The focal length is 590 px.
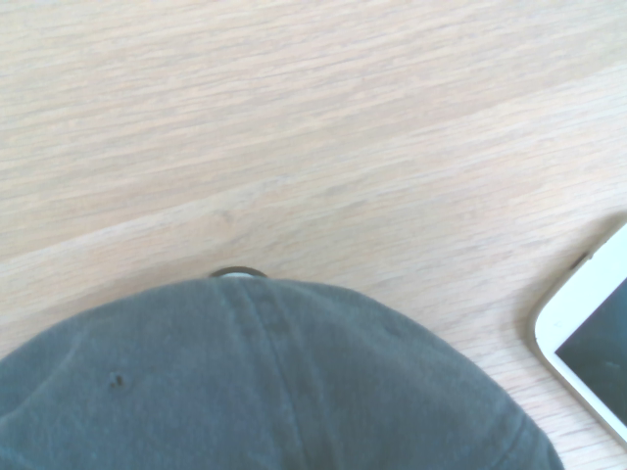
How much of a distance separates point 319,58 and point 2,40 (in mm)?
112

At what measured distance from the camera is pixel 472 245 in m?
0.21

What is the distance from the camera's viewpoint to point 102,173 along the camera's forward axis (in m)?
0.21

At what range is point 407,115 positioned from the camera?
0.712ft

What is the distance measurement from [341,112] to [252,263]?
0.209 ft

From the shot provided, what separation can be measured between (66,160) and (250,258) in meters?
0.07

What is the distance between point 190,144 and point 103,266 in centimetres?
5.3

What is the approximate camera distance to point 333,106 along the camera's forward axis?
0.22 metres

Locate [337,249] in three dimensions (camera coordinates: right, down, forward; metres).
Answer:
(0.008, 0.007, 0.213)

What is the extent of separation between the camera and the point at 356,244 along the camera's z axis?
8.40 inches

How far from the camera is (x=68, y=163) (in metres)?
0.21

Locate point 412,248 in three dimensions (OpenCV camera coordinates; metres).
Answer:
(0.035, 0.007, 0.214)

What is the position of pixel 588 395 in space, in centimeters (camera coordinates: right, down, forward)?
(9.3, 5.7, 20.5)

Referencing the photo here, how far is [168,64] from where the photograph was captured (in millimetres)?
213

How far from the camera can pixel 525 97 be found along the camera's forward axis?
0.719 ft

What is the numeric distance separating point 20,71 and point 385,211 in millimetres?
138

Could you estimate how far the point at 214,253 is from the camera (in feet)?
0.69

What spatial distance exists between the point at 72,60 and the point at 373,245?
125mm
